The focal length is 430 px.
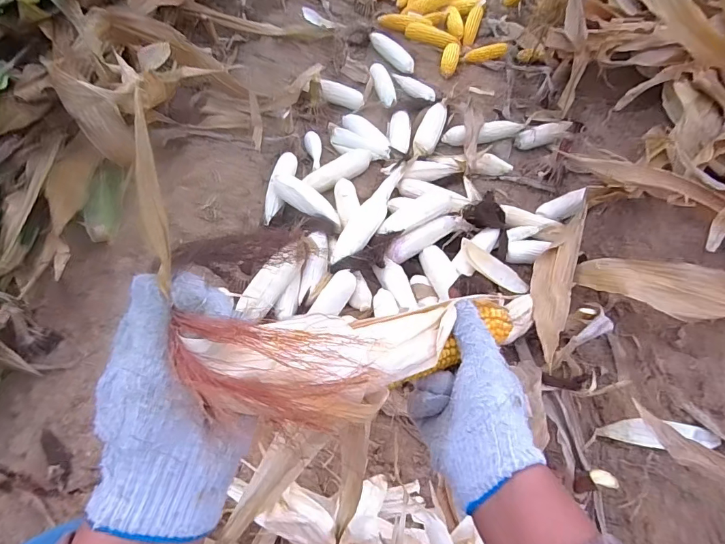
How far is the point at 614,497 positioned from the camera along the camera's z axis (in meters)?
0.764

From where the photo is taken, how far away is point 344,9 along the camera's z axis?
1554mm

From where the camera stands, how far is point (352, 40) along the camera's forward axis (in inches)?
56.26

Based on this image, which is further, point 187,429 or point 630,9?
point 630,9

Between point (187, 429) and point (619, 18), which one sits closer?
point (187, 429)

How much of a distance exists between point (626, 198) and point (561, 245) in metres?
0.305

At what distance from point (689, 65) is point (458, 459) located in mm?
1187

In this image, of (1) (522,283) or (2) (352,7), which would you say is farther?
(2) (352,7)

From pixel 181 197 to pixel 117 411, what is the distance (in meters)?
0.837

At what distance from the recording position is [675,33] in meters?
1.039

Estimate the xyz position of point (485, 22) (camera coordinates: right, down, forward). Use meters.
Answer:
(0.426, -0.868, 1.496)

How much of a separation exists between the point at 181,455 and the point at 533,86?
1506mm

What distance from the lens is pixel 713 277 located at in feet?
2.558

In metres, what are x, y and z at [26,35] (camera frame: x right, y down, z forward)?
(-0.825, -0.582, 1.035)

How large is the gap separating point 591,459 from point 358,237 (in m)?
0.624

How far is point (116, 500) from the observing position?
22.6cm

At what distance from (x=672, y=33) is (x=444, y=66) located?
0.591 m

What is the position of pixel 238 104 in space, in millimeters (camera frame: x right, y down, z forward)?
(-332, -446, 1134)

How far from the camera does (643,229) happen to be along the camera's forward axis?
41.68 inches

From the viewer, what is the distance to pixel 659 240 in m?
1.029

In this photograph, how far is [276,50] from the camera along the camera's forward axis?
1356mm

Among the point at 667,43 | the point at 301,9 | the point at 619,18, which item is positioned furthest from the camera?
the point at 301,9

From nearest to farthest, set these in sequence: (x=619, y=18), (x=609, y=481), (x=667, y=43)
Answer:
(x=609, y=481) → (x=667, y=43) → (x=619, y=18)
